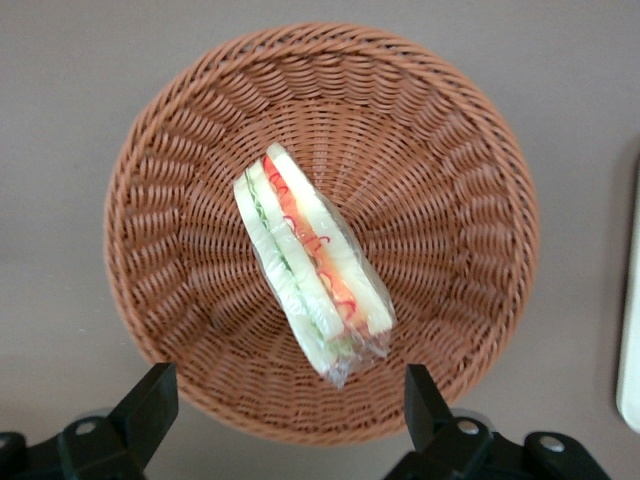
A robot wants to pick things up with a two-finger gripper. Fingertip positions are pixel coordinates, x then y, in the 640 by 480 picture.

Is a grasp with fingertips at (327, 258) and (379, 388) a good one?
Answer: No

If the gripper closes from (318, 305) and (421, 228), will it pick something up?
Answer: No

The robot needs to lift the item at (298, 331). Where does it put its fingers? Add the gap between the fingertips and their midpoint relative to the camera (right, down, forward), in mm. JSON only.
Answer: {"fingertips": [[271, 319], [369, 240]], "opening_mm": 73, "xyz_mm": [-2, 20, 220]}

